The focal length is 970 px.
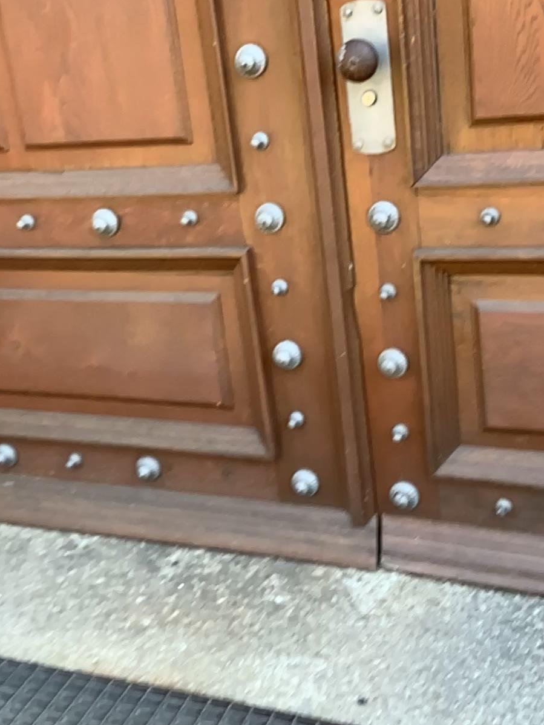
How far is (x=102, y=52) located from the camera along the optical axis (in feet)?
6.23

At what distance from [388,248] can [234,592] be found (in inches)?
30.7

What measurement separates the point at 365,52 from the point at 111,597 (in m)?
1.21

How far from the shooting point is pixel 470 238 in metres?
1.76

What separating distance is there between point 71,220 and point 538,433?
1061 mm

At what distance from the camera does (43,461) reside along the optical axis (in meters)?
2.38

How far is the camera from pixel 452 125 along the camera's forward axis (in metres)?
1.70

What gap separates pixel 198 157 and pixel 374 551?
0.89m

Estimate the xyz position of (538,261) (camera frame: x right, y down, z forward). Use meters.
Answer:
(0.47, -0.18, 1.72)

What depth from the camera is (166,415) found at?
219 cm

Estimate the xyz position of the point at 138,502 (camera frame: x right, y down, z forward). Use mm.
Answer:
(-306, 318, 2272)

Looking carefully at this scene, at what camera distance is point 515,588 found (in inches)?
76.3

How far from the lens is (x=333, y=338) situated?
1.92 meters

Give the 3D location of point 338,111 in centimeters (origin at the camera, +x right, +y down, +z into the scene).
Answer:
(12, -46, 175)

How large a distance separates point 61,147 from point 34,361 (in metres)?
0.52

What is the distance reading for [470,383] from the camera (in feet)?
6.21

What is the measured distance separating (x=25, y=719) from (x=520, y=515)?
99 cm

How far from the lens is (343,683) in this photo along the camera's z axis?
1766 millimetres
